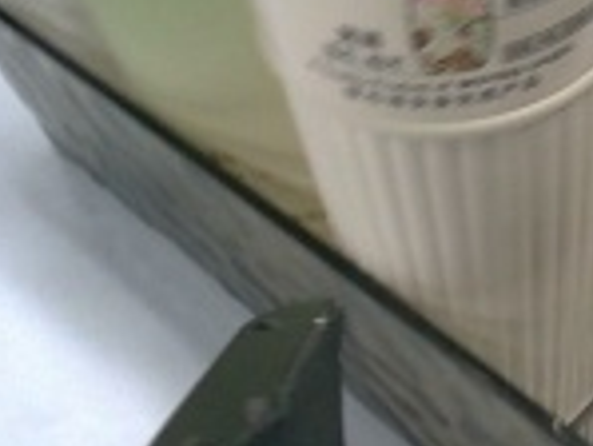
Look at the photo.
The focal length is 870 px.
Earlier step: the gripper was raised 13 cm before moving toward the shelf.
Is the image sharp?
No, the image is quite blurry.

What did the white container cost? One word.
Unknown

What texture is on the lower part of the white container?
Vertical ribs

Check the photo: how much farther is the point at (523, 344) than the spot seen at (535, 89)?
The point at (523, 344) is 4.7 cm farther back.

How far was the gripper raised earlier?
13 cm

